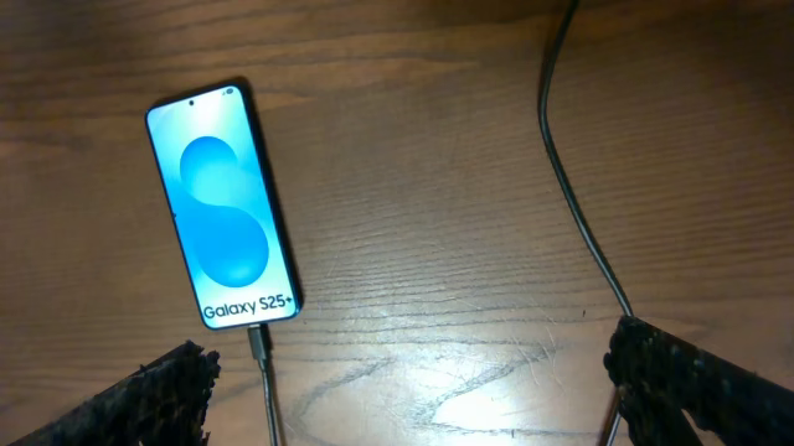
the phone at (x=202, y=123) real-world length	16.0cm
